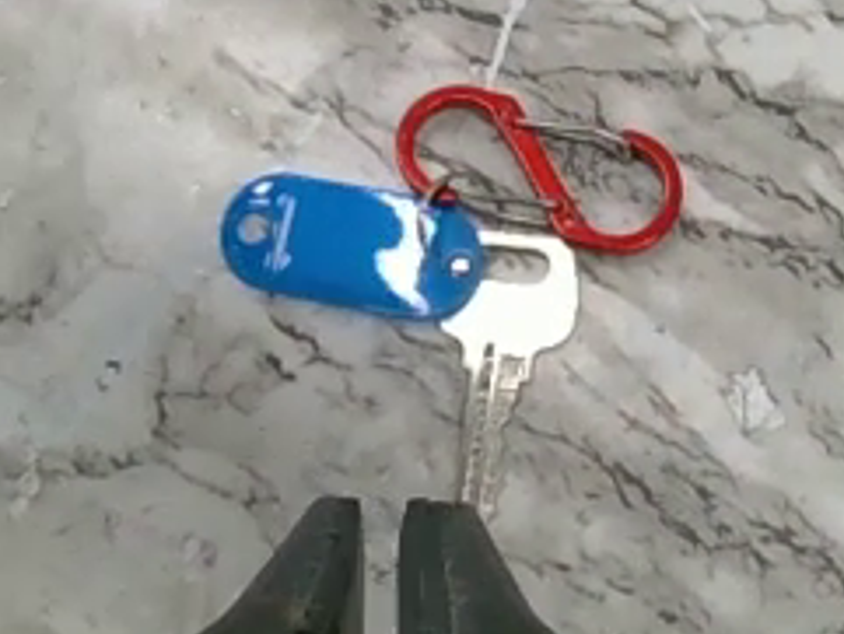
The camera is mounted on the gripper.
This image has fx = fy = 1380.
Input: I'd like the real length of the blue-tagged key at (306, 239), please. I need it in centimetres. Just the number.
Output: 4.8
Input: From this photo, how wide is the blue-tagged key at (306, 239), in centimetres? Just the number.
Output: 2.2
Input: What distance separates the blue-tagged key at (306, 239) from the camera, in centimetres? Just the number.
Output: 24.8
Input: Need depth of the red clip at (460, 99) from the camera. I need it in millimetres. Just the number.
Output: 245
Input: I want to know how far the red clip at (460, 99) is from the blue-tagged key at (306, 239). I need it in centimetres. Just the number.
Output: 3.7
